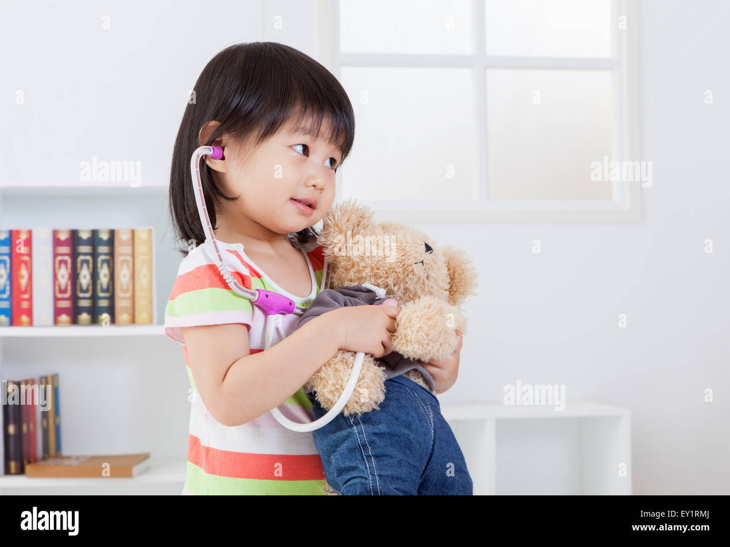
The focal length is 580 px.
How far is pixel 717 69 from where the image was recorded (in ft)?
6.18

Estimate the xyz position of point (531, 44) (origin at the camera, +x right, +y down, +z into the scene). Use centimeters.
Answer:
(55, -75, 191)

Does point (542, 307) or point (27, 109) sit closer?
point (27, 109)

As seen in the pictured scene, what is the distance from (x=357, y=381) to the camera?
25.2 inches

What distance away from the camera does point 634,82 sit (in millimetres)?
1839

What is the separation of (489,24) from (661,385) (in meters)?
1.28

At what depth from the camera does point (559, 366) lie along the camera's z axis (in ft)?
5.95

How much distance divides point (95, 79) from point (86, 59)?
6 centimetres

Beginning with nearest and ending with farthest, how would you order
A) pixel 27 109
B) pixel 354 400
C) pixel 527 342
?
pixel 354 400, pixel 27 109, pixel 527 342

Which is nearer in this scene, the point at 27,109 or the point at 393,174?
the point at 27,109

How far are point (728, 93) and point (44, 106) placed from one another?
80.4 inches

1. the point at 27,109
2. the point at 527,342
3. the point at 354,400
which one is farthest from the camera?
the point at 527,342

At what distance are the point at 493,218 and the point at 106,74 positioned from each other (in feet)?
3.78

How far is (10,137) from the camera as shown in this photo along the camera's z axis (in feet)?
4.86

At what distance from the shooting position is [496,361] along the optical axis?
5.89 ft

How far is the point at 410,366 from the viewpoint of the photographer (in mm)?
709

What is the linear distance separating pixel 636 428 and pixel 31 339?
1843 millimetres

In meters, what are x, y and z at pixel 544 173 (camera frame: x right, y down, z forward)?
(0.59, -0.33, 1.92)

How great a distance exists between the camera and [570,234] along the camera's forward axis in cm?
182

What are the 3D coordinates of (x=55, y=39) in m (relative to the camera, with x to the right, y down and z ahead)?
(-0.80, -0.61, 1.51)

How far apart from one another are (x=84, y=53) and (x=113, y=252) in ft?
1.71

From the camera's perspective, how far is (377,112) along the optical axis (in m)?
1.86

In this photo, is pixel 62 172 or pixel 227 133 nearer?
pixel 227 133
